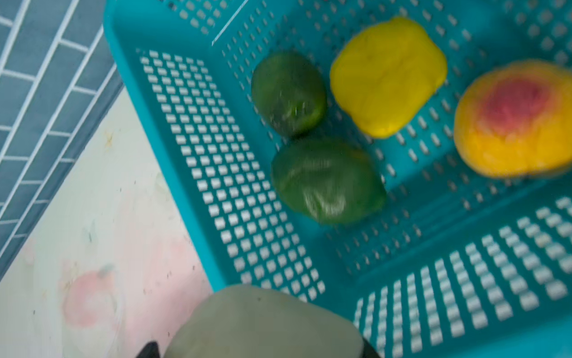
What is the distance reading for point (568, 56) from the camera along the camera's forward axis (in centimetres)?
19.3

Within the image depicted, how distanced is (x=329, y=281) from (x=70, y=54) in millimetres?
397

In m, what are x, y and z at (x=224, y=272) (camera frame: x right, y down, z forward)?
(-0.043, 0.059, 0.204)

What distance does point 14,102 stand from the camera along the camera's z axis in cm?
36.3

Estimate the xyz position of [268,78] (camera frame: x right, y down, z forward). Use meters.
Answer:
(-0.015, -0.072, 0.235)

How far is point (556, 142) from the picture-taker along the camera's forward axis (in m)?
0.17

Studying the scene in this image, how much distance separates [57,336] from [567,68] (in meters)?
0.72

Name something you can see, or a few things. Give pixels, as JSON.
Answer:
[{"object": "cream-white fruit", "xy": [255, 343]}]

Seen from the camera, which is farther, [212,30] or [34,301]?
[34,301]

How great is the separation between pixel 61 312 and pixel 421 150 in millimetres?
607

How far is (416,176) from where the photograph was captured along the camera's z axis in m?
0.25

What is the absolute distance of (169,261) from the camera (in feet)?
1.22

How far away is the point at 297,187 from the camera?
22.1 cm

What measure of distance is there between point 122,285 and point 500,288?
434 mm

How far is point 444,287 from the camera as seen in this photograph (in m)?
0.20

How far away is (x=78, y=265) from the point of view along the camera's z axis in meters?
0.47

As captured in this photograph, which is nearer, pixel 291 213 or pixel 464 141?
pixel 464 141

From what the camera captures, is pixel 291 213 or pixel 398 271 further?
pixel 291 213
